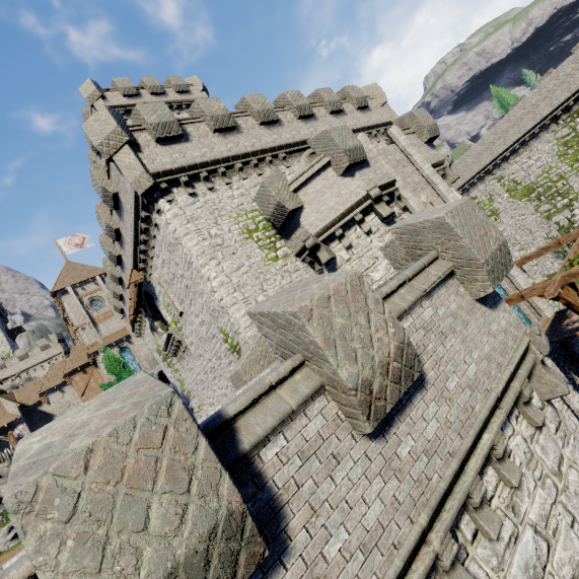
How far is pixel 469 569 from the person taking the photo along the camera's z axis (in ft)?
15.2

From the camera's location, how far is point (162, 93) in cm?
3058

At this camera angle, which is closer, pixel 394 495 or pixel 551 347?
pixel 394 495

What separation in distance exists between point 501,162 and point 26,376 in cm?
7240

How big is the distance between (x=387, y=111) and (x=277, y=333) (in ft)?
84.9

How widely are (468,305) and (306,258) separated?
925 cm

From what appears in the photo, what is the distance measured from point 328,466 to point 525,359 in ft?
16.8

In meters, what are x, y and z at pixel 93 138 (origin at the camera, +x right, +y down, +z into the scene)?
(-8.15, -6.34, 13.59)

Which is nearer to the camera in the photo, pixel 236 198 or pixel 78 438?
pixel 78 438

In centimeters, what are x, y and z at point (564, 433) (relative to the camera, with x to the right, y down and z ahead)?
(565, 294, 660)

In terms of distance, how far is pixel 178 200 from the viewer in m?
14.2

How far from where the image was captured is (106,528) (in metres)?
2.58

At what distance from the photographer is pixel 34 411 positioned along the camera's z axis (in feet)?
139

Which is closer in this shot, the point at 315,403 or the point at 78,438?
the point at 78,438

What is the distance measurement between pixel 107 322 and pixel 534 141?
169 feet

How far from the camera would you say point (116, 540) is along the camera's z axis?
8.43 ft

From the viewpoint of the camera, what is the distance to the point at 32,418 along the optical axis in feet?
138

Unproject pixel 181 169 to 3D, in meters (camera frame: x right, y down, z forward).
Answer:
(-4.82, -5.37, 14.47)

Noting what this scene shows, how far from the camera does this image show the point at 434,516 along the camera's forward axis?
4267mm

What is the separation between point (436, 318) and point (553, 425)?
3620 millimetres

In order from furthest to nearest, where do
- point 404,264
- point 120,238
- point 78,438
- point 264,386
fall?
point 120,238
point 404,264
point 264,386
point 78,438

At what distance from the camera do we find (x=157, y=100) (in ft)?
98.4

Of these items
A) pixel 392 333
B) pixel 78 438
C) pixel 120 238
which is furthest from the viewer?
pixel 120 238
